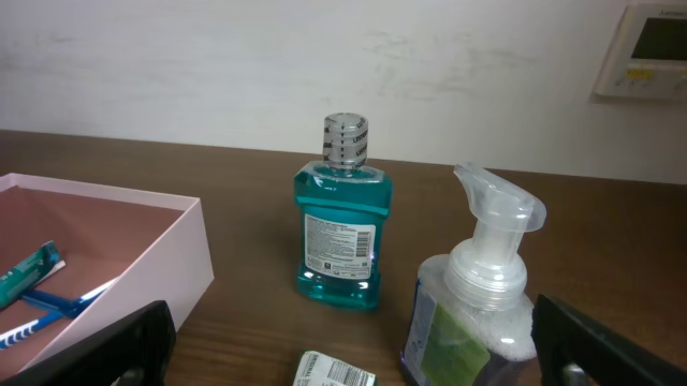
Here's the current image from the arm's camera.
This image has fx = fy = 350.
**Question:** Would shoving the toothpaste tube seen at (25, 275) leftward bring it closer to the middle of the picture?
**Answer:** no

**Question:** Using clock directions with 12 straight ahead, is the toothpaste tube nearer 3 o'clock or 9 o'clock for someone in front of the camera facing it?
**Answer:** 3 o'clock

